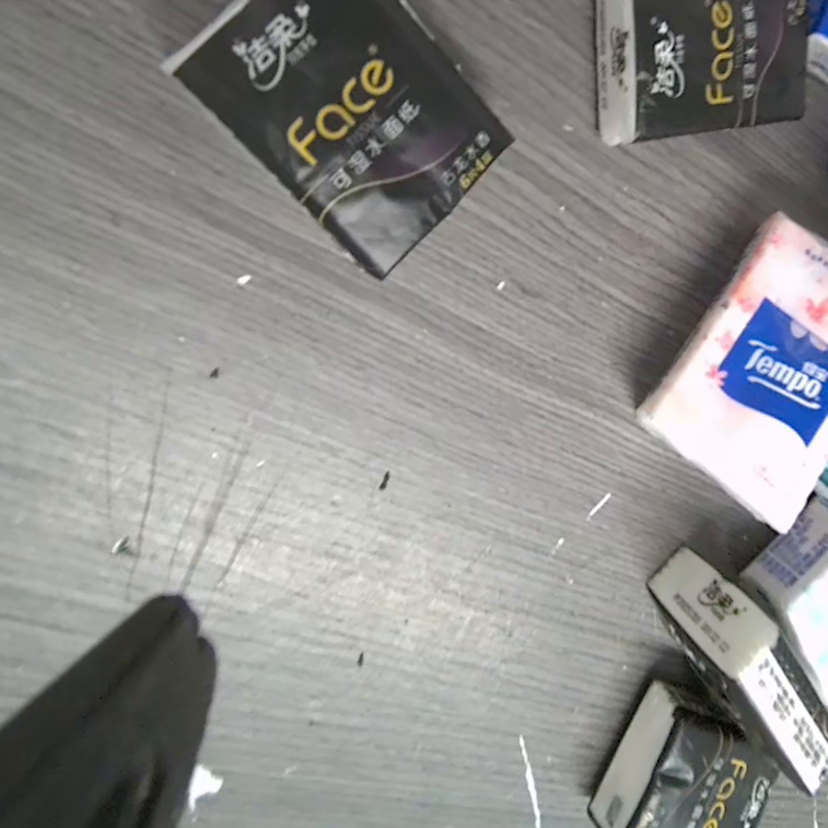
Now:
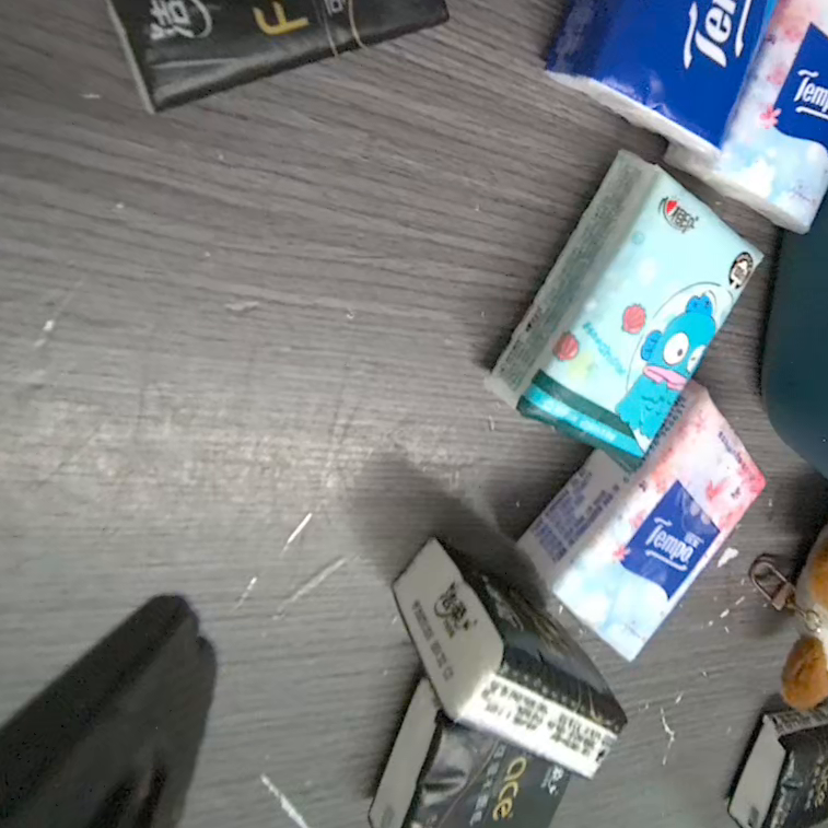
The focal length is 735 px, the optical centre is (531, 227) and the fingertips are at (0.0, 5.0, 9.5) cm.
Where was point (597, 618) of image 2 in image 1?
[814, 651]
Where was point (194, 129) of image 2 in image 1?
[615, 165]
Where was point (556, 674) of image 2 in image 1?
[802, 676]
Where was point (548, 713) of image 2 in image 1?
[795, 710]
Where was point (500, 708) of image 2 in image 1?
[767, 686]
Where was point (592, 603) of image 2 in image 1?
[813, 634]
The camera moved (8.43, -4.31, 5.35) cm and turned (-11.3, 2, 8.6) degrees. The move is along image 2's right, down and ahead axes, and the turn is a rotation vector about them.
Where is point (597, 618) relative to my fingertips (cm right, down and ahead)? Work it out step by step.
Same point in image 1: (814, 651)
Lens distortion: small
Without the rotation = (814, 651) rotated by (11.3, -2, -8.6) degrees = (808, 433)
Disparity in x = 808 - 597 = 211 px
Pixels from centre = 808 - 531 = 277 px
Depth = (focal length * move right - pixels from centre * move ahead) / disparity = (735 * 8.43 - 277 * 5.35) / 211 = (6196.05 - 1481.95) / 211 = 4714.1 / 211 = 22.3 cm
Right of the camera: about 2.0 cm
Down from the camera: about 11.2 cm
Offset = (right, down, depth) - fingertips = (2.0, 11.2, 22.3) - (0.0, 5.0, 9.5) = (2.0, 6.2, 12.8) cm
If I closed now, would that point be between the fingertips? no
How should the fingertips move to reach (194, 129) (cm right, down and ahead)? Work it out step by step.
Same point in image 1: (615, 165)
Lens distortion: small
Without the rotation = (615, 165) rotated by (11.3, -2, -8.6) degrees = (570, 5)
Disparity in x = 570 - 194 = 376 px
Pixels from centre = 570 - 531 = 39 px
Depth = (focal length * move right - pixels from centre * move ahead) / disparity = (735 * 8.43 - 39 * 5.35) / 376 = (6196.05 - 208.65) / 376 = 5987.4 / 376 = 15.9 cm
Right of the camera = (x - centre x) * depth / focal length = (194 - 531) * 15.9 / 735 = -7.3 cm
Down from the camera = (y - centre y) * depth / focal length = (129 - 227) * 15.9 / 735 = -2.1 cm
Offset = (right, down, depth) - fingertips = (-7.3, -2.1, 15.9) - (0.0, 5.0, 9.5) = (-7.3, -7.1, 6.4) cm
If I closed now, would that point be between the fingertips? no
